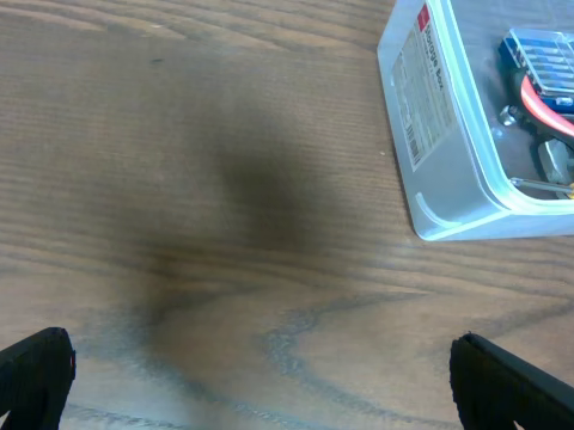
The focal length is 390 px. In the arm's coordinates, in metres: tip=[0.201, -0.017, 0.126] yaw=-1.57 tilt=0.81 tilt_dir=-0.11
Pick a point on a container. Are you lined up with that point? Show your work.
Container: at (460, 153)
Going straight down, the gripper lands at: (235, 353)
Offset right in the picture ≈ 0.103 m
Offset up in the picture ≈ 0.091 m
Picture right, in the arm's axes = (cos(yaw), sin(yaw)) = (cos(-1.57), sin(-1.57)) = (0.001, -1.000)
Picture up, in the arm's axes = (-sin(yaw), cos(yaw)) = (1.000, 0.001)
Move = offset right · picture right + offset up · picture up = 0.103 · (0.001, -1.000) + 0.091 · (1.000, 0.001) = (0.091, -0.103) m
Goal = tip + move = (0.201, -0.017) + (0.091, -0.103) = (0.292, -0.120) m
Distance to move = √(0.091² + (-0.103)²) = 0.137 m
Lined up (within 0.02 m)? 0.137 ≥ 0.02, so no
